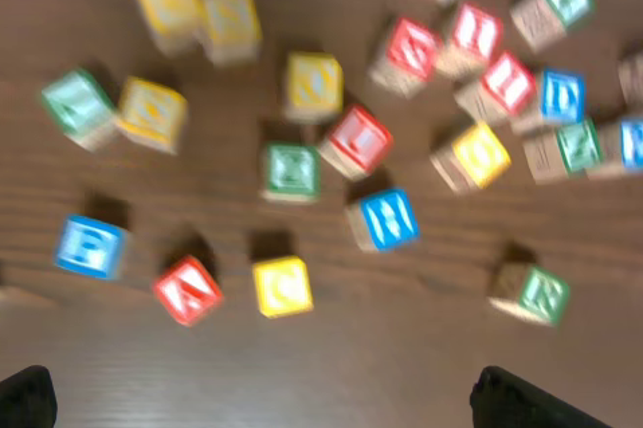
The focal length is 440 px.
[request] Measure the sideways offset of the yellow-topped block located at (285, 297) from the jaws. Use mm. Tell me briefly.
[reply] Roughly 16 mm right for the yellow-topped block located at (285, 297).
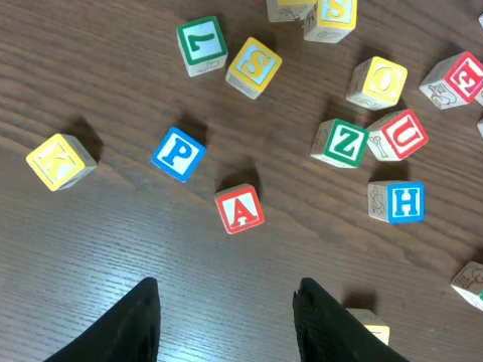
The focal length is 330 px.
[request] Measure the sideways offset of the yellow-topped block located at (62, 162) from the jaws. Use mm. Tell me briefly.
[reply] Roughly 113 mm left for the yellow-topped block located at (62, 162).
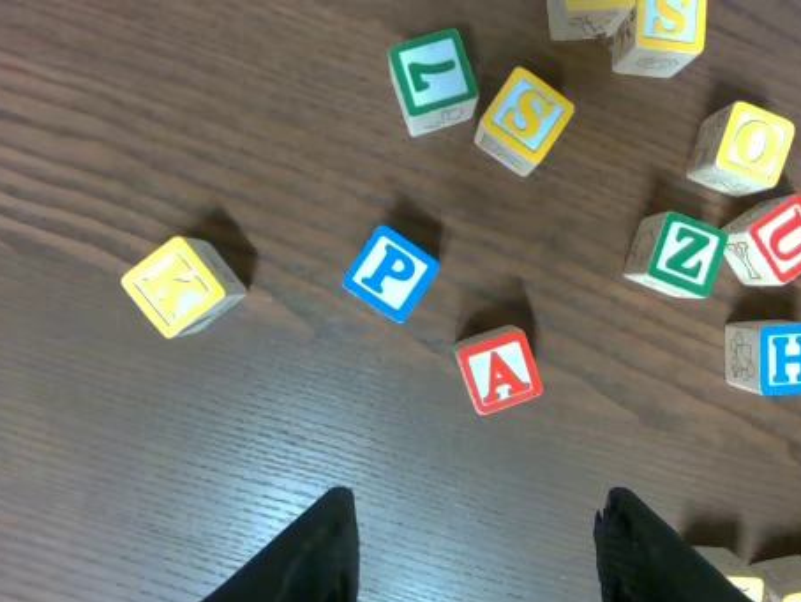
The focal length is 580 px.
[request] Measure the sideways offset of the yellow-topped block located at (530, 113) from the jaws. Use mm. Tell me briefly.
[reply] Roughly 24 mm right for the yellow-topped block located at (530, 113).
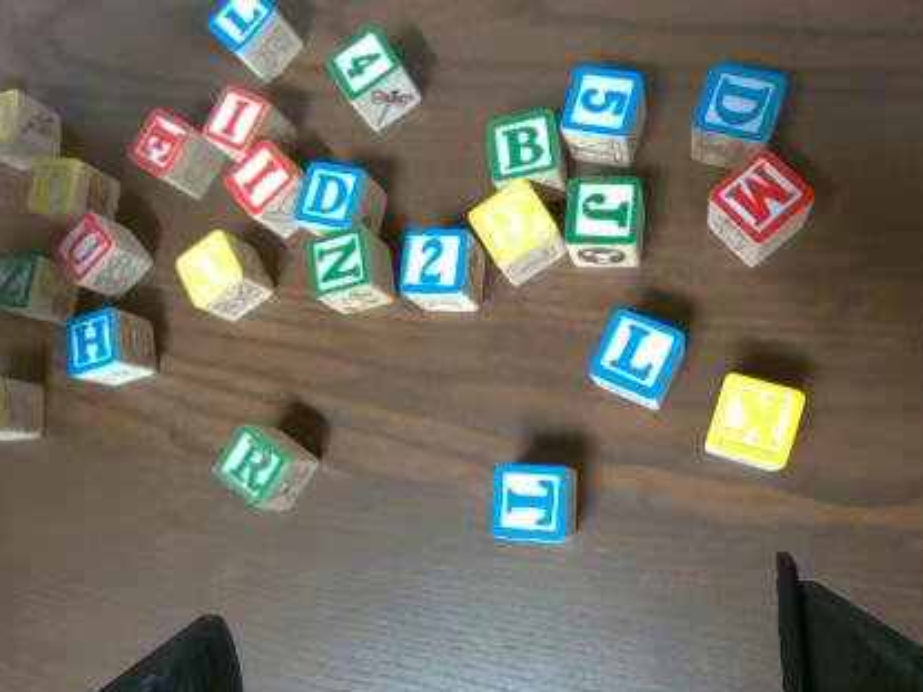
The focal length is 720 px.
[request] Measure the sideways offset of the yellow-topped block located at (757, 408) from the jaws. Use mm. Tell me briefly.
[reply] Roughly 102 mm right for the yellow-topped block located at (757, 408).
